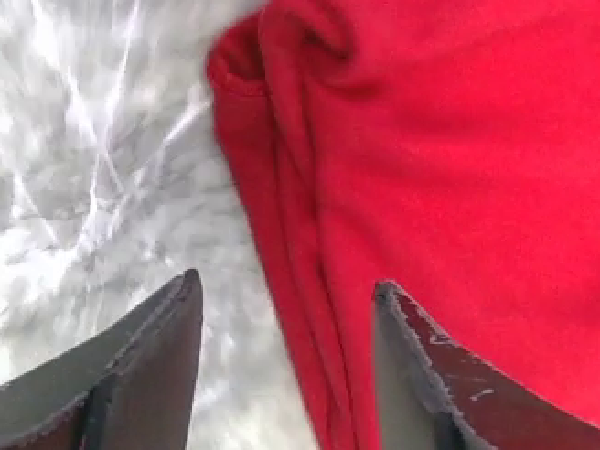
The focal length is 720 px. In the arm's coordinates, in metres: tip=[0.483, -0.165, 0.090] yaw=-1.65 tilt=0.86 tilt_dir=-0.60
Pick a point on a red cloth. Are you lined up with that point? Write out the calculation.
Red cloth: pixel (485, 112)
Where the gripper would land, going straight down: (170, 232)
Error right in the image ~ 0.104 m
Error up in the image ~ 0.035 m
Image right, in the arm's axes = (cos(yaw), sin(yaw)) = (cos(-1.65), sin(-1.65)) = (-0.079, -0.997)
Image up, in the arm's axes = (-sin(yaw), cos(yaw)) = (0.997, -0.079)
Move = error right * image right + error up * image up = 0.104 * (-0.079, -0.997) + 0.035 * (0.997, -0.079) = (0.027, -0.106) m
Target = tip + move = (0.483, -0.165) + (0.027, -0.106) = (0.510, -0.271) m
Length of the move = sqrt(0.027**2 + (-0.106)**2) = 0.109 m
Lined up (within 0.02 m)? 0.109 >= 0.02, so no
